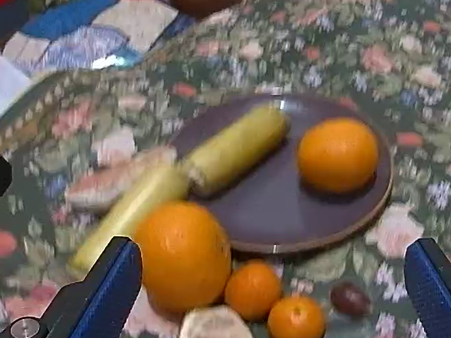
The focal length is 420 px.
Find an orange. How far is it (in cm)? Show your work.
Pixel: (337, 155)
Endpoints: (295, 157), (380, 157)
Apparent size = 380 - 295 = 85 px
Actual size ≈ 6.6 cm
Distance = focal length · actual size / apparent size = 420 · 6.6 / 85 = 32.6 cm
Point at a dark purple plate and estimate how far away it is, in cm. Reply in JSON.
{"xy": [284, 211], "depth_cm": 31.9}
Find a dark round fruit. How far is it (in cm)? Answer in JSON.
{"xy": [351, 297], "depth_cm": 24.3}
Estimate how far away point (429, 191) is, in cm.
32.6
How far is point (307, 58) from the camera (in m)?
0.541
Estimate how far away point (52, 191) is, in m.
0.325
